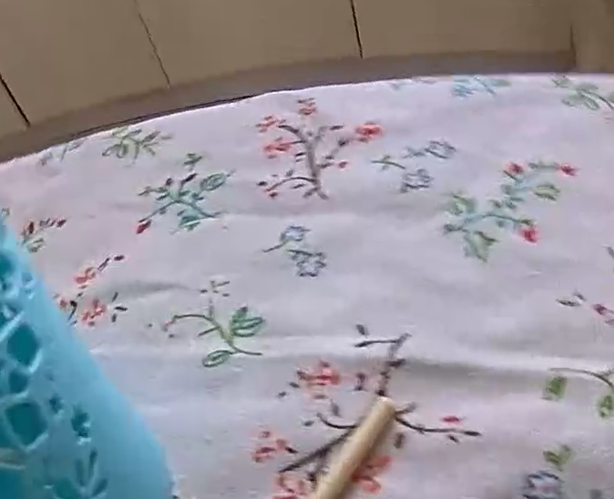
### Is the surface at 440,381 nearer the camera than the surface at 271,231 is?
yes

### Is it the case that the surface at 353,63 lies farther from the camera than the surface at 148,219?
yes

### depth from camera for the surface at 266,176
21 centimetres

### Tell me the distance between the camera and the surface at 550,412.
13 centimetres

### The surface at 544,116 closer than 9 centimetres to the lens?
no

